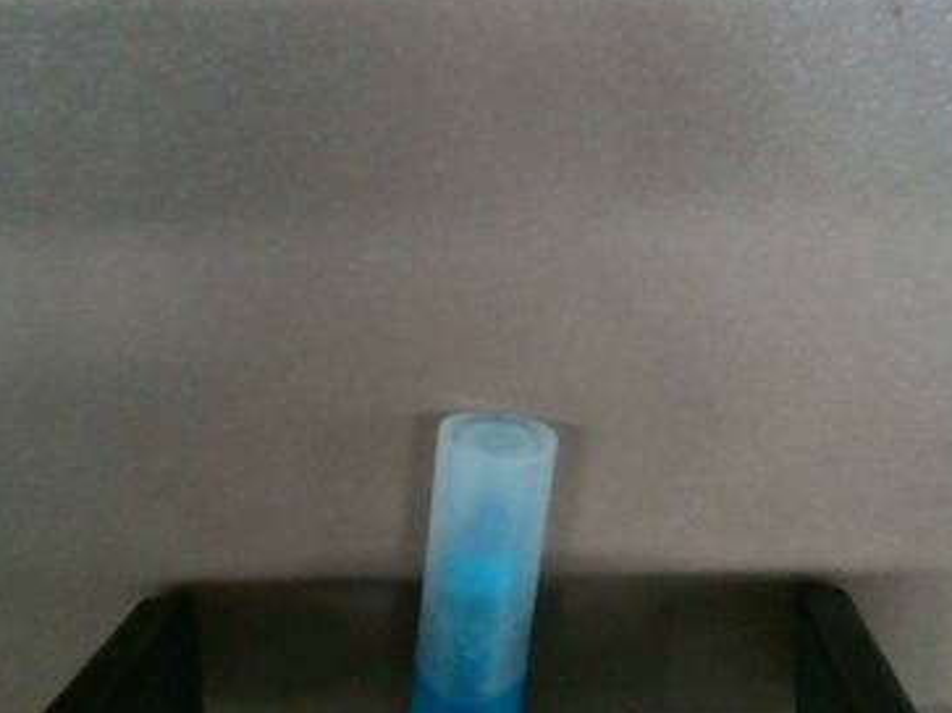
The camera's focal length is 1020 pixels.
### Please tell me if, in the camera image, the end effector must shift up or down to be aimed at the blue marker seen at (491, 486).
up

